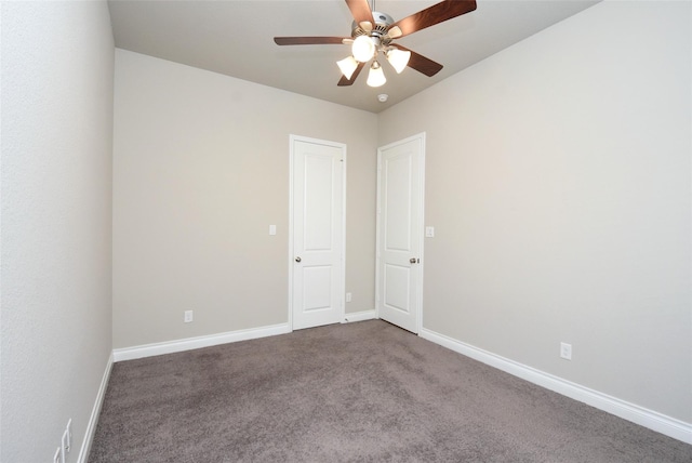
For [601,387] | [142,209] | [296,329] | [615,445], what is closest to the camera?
[615,445]

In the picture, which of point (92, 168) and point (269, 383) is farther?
point (269, 383)

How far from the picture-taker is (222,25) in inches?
98.9

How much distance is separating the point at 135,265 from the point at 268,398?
1.81 metres

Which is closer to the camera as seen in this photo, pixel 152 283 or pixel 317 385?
pixel 317 385

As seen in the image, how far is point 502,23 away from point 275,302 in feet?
11.3

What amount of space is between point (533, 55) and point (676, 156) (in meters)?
1.31

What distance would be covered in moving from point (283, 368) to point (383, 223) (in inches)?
88.9

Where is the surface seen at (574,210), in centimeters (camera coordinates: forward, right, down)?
(232, 172, -16)

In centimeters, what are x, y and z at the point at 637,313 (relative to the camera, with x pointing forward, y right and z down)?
(202, 192, 54)

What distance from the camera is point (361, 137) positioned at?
4.27 metres

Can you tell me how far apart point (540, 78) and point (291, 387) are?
3.22 m

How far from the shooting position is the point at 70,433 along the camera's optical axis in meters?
1.35

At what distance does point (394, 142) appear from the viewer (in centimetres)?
409

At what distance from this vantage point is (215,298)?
329 centimetres

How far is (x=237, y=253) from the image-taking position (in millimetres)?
3410

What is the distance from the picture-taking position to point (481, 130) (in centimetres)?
299

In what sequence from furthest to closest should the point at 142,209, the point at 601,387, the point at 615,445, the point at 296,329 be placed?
the point at 296,329
the point at 142,209
the point at 601,387
the point at 615,445

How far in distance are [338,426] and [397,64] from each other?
231 cm

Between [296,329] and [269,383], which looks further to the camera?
[296,329]

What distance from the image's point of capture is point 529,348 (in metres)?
2.59

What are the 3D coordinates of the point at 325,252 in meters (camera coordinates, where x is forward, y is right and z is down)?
(3.98, -0.26, 0.27)

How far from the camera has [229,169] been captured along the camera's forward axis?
3361mm
